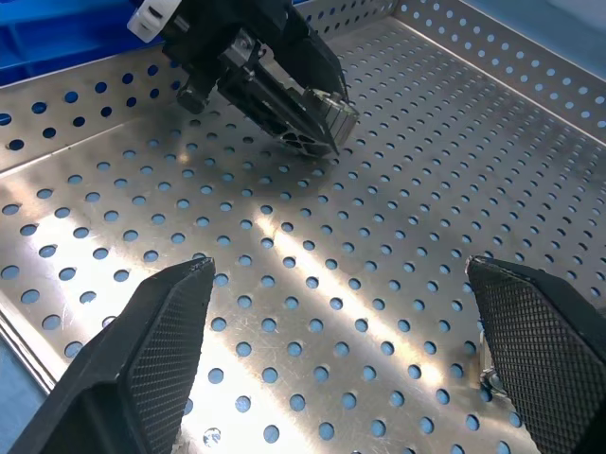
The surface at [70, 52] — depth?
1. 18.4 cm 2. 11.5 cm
1. 18.4 cm
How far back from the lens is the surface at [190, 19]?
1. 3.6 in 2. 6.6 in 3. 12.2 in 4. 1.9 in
2. 6.6 in
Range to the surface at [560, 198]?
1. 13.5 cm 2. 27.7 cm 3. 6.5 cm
2. 27.7 cm
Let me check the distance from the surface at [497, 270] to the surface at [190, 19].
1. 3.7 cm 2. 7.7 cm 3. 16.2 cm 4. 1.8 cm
3. 16.2 cm
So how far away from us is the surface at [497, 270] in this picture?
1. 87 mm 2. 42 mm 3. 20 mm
1. 87 mm
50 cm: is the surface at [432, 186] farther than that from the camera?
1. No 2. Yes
1. No
